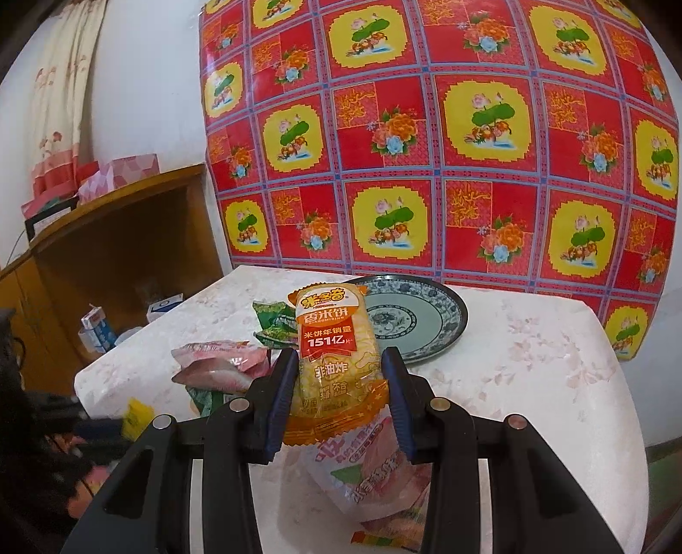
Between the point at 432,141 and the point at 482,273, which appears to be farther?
the point at 482,273

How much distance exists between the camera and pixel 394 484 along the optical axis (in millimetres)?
97

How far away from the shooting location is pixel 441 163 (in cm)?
30.5

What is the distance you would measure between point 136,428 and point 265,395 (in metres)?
0.144

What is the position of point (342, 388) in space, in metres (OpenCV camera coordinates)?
(0.001, 0.045, 0.100)

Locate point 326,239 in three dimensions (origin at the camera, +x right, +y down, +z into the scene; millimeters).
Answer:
(-24, -62, 434)

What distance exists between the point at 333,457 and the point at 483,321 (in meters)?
0.221

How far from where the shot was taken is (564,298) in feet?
0.871

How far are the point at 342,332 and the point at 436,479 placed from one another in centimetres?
8.0

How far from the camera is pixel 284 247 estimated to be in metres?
0.482

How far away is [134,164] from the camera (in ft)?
1.598

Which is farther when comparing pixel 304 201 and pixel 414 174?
pixel 304 201

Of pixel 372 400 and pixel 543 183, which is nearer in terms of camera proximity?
pixel 372 400

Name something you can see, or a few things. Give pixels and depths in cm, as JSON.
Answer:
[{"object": "rice-cracker pack", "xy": [335, 354], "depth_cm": 11.1}, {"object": "plate", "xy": [444, 328], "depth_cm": 25.2}]

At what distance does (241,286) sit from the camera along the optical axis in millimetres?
426

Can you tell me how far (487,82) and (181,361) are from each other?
0.423 metres

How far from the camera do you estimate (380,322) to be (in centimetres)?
28.5

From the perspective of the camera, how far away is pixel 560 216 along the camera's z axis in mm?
253
